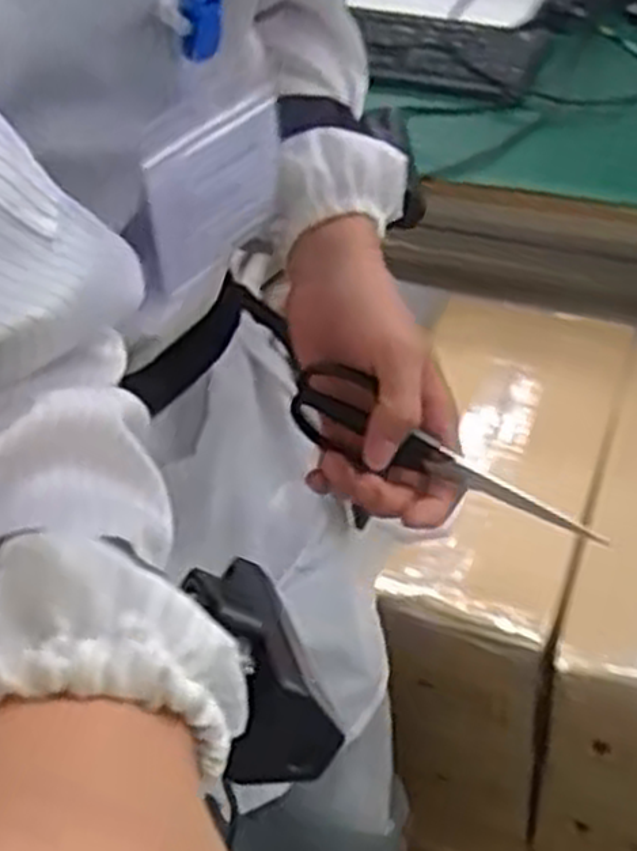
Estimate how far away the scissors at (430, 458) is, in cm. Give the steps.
Edges: (298, 376), (605, 545)
True size across the line of sight: about 17.4 cm
Size in pixels = sqrt((605 - 298)^2 + (545 - 376)^2) = 350 px
Focal length: about 1060 px
Distance = focal length * true size / size in pixels = 1060 * 17.4 / 350 = 52.7 cm
